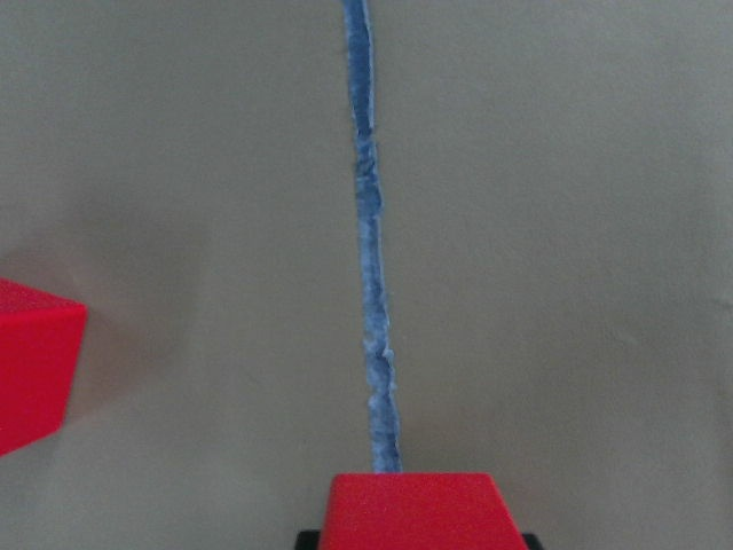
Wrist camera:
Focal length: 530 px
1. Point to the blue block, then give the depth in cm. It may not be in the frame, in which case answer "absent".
absent
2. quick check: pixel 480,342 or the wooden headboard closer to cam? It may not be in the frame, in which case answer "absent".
absent
3. Give the pixel coordinates of the held block. It may not be in the frame, in which case answer "absent".
412,511
4. Camera distance of pixel 119,110? Use cm.
About 19.0 cm.
